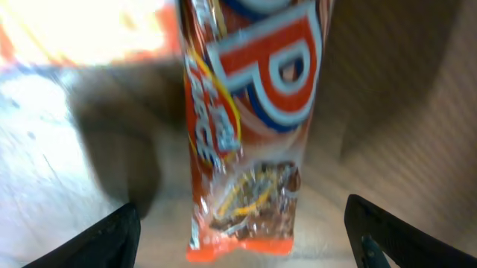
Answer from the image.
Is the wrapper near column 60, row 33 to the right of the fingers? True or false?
false
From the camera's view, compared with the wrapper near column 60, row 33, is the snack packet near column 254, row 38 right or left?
right
